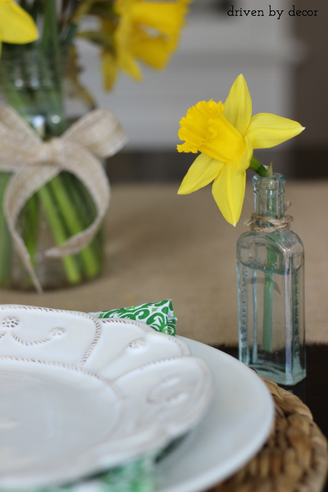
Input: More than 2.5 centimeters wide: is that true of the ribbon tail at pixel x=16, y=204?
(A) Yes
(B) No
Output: B
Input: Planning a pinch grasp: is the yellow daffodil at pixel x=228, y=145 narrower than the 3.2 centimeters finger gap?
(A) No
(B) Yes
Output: A
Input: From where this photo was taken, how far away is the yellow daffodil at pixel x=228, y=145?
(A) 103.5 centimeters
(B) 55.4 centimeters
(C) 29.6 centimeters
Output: B
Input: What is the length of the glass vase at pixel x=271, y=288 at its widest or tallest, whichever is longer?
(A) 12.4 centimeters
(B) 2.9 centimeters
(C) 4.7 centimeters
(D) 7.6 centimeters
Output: A
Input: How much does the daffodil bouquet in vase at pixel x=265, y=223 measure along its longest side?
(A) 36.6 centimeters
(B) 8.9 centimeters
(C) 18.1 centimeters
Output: C
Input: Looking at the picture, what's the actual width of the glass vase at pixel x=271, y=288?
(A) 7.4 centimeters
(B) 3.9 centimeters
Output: B
